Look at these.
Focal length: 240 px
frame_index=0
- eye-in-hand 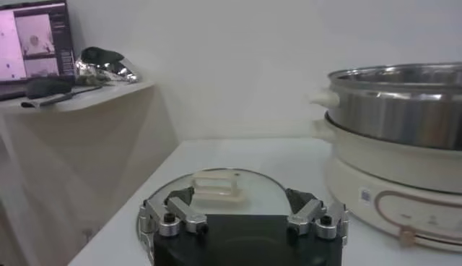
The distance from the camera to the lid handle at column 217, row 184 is 438 mm.
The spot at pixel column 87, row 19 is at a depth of 749 mm.
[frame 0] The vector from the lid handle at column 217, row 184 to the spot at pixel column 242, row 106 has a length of 375 mm.
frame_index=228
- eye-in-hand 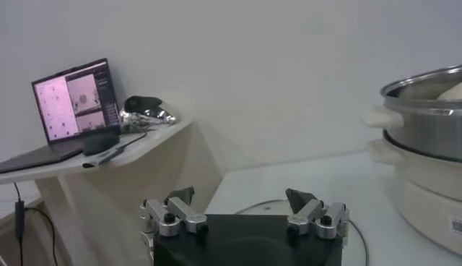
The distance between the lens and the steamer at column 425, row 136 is 296 mm.
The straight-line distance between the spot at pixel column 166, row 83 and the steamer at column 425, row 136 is 699 mm.
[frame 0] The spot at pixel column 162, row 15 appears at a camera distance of 710 mm.
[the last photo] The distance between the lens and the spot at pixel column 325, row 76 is 673 mm.
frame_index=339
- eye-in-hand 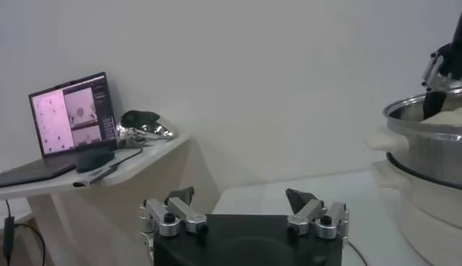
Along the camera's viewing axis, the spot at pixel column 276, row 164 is 743 mm out.
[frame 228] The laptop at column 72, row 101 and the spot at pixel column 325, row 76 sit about 868 mm from each other.
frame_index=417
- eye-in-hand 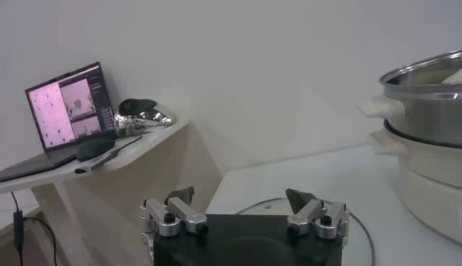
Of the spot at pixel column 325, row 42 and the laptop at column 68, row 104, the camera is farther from the laptop at column 68, row 104.
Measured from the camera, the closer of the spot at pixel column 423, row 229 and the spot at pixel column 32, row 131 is the spot at pixel column 423, row 229.
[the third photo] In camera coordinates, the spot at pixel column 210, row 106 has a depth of 750 mm.
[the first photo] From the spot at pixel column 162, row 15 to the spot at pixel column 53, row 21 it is 352 mm.
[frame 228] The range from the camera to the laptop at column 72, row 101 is 856 mm.
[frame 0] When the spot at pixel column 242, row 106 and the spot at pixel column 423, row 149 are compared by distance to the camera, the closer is the spot at pixel column 423, row 149.
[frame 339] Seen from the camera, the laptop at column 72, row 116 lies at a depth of 840 mm.
